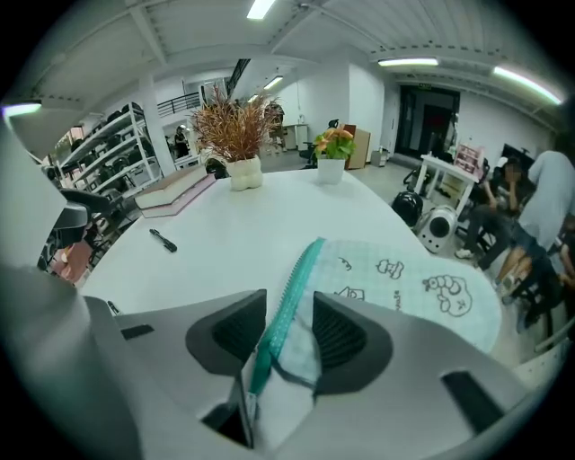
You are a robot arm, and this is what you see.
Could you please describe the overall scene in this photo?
A gripper is holding a pale item with a teal edge and cartoon-like drawings over a white table that also has books, a pen and two potted plants. Behind the table is a large indoor room with shelves on the left and people on the right.
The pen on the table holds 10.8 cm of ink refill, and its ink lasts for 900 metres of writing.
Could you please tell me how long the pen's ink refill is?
The pen's ink refill is 10.8 cm long.
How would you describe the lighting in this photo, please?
Bright, from ceiling strip lights
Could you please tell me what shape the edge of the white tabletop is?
Curved and rounded
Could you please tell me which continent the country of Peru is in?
Peru is in South America.
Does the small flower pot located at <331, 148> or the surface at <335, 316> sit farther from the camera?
small flower pot located at <331, 148>
